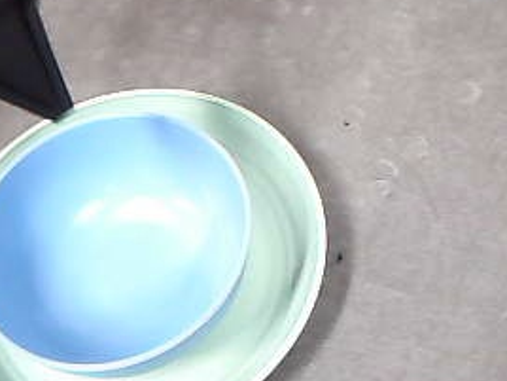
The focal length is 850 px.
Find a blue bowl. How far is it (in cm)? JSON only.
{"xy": [106, 245], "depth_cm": 45.2}
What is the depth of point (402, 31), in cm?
48.2
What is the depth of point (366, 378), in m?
0.39
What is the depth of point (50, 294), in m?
0.43
